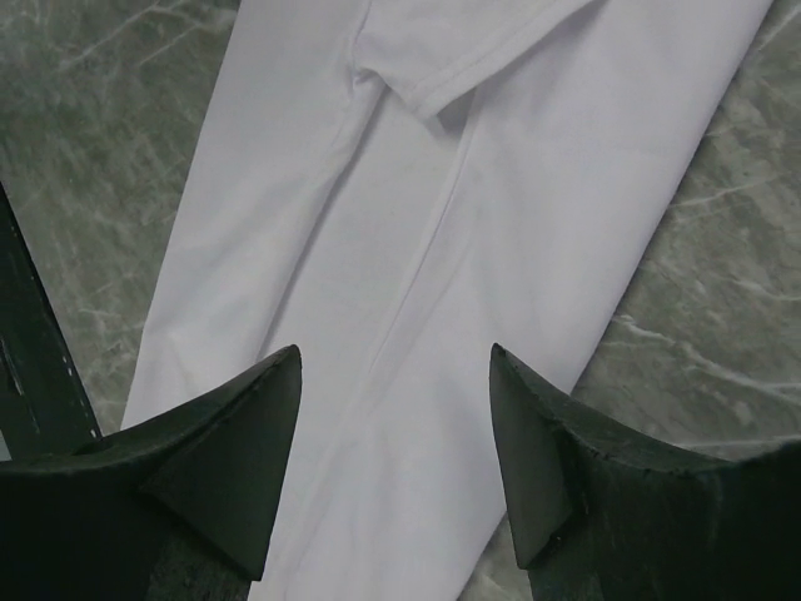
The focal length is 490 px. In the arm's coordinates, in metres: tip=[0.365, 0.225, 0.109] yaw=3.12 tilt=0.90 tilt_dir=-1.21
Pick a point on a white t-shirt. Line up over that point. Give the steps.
White t-shirt: pixel (429, 182)
Where the gripper would land: (485, 326)
Gap right in the image: about -0.028 m
Gap up in the image: about 0.069 m
Image right, in the arm's axes = (cos(yaw), sin(yaw)) = (cos(3.12), sin(3.12)) = (-1.000, 0.022)
Image up, in the arm's axes = (-sin(yaw), cos(yaw)) = (-0.022, -1.000)
Move = gap right * image right + gap up * image up = -0.028 * (-1.000, 0.022) + 0.069 * (-0.022, -1.000) = (0.026, -0.070) m
Goal = tip + move = (0.365, 0.225) + (0.026, -0.070) = (0.391, 0.155) m
Length of the move = sqrt(0.026^2 + (-0.070)^2) = 0.075 m
Lined up before the move (within 0.02 m)? 0.075 >= 0.02, so no
